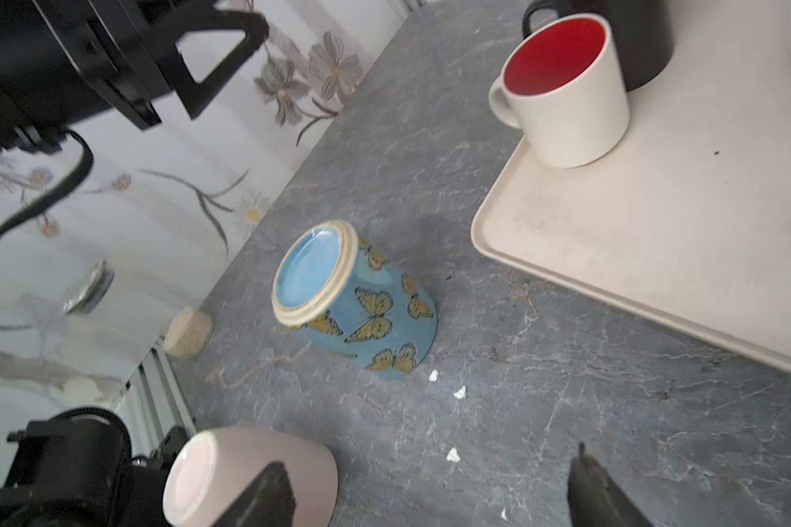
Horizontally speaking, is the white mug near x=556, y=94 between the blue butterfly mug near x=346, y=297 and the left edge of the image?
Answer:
No.
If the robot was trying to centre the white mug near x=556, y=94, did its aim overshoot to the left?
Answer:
Yes.
